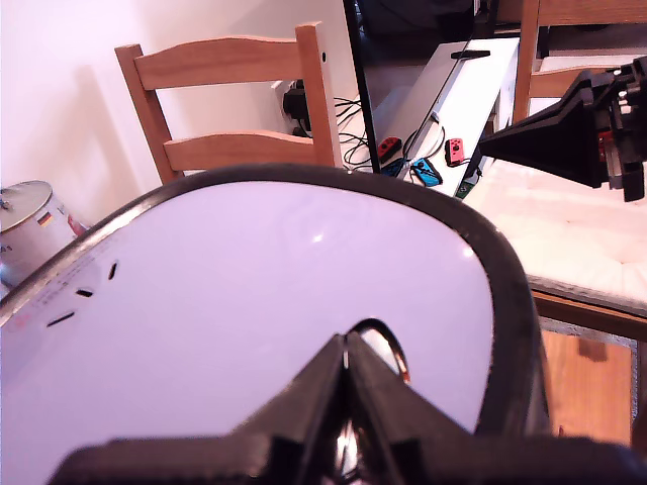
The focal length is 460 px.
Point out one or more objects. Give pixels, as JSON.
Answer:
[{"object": "button", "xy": [379, 349]}]

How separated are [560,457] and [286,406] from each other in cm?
5.1

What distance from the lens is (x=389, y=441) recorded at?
0.077 meters

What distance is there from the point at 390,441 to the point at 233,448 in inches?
1.21

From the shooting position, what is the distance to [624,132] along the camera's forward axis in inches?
13.61

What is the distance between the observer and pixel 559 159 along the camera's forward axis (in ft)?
1.256

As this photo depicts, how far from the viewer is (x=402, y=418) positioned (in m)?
0.084

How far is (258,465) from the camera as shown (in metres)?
0.054

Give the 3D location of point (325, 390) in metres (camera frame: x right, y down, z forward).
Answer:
(0.000, 0.032, 0.096)

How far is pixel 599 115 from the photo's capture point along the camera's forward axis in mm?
365

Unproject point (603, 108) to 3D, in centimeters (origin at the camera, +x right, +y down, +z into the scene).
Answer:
(22.0, -10.5, 36.6)

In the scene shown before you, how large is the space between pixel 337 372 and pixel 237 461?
5.4 centimetres

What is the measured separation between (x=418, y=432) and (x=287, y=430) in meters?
0.023

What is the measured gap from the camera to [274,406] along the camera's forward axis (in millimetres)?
90

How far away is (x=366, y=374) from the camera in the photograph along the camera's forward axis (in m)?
0.104
